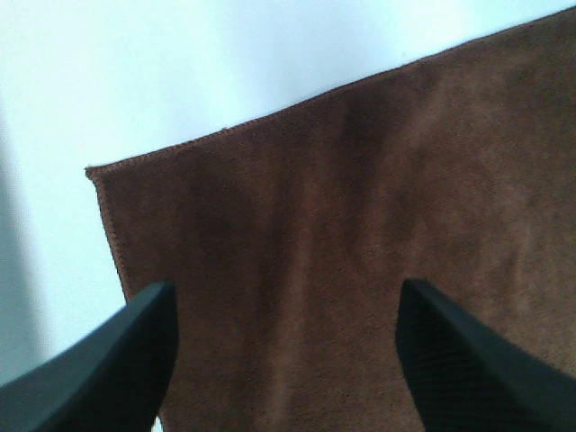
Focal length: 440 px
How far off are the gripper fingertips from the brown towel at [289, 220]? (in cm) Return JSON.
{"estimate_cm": 11.1}
